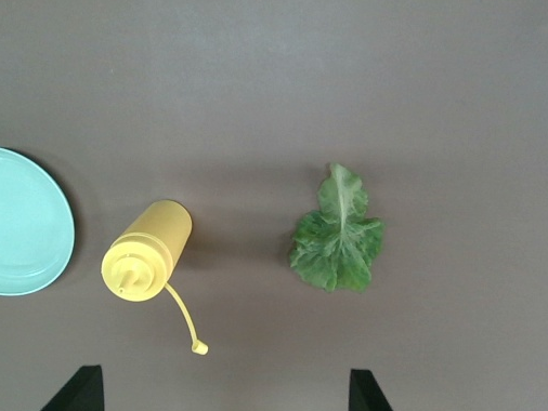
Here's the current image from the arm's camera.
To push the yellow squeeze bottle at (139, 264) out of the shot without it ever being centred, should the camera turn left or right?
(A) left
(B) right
B
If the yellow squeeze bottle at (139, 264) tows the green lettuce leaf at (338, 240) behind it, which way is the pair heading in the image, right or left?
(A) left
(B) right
A
